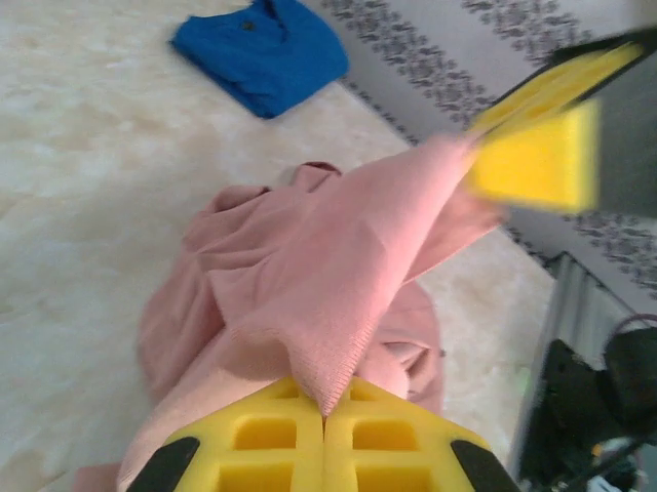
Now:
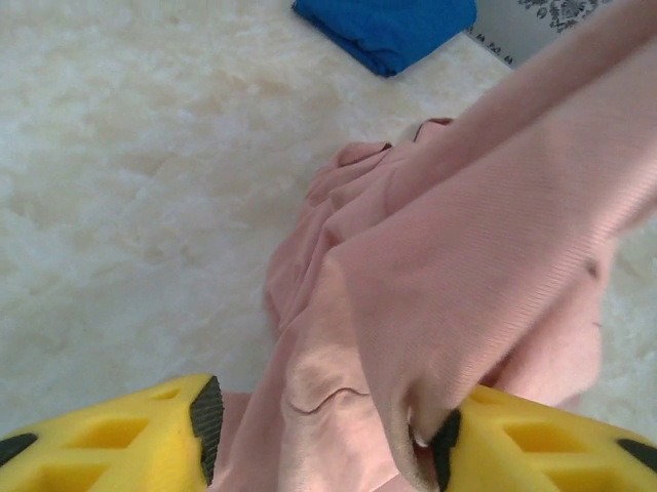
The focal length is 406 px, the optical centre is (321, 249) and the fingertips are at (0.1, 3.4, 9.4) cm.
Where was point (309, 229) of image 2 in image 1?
[186, 278]
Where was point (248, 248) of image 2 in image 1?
[118, 297]
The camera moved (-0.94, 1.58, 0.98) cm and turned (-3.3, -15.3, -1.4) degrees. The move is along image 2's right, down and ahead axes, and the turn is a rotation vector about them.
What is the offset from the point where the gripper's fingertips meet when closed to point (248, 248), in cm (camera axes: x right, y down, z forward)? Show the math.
Match in image 1: (118, 297)
Lens distortion: small
Corrected for the turn = (118, 297) rotated by (3.3, 15.3, 1.4) degrees = (240, 267)
Shift in y = 267 − 248 = 19 px
Pixels from centre = 267 − 249 = 18 px
Depth = (focal length × move down − pixels from centre × move ahead) / shift = (406 × 1.58 − 18 × 0.98) / 19 = (641.48 − 17.64) / 19 = 623.84 / 19 = 32.8 cm
Right of the camera = (x − centre x) × depth / focal length = (248 − 321) × 32.8 / 406 = -5.9 cm
Down from the camera = (y − centre y) × depth / focal length = (248 − 249) × 32.8 / 406 = -0.1 cm
From the fingertips = (right, down, depth) − fingertips = (-5.9, -0.1, 32.8) − (0.1, 3.4, 9.4) = (-6.0, -3.5, 23.4) cm
Between the fingers? no
